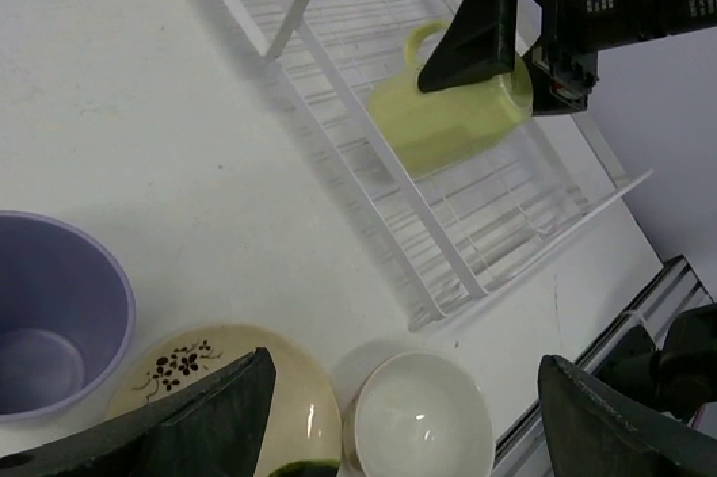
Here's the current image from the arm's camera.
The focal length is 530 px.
Would pulling the lavender tumbler to the left bring it closer to the centre of the photo?
no
From the camera's perspective, if the gripper moves sideways to knock the lavender tumbler aside, is the gripper side farthest from the lavender tumbler its right or left?
right
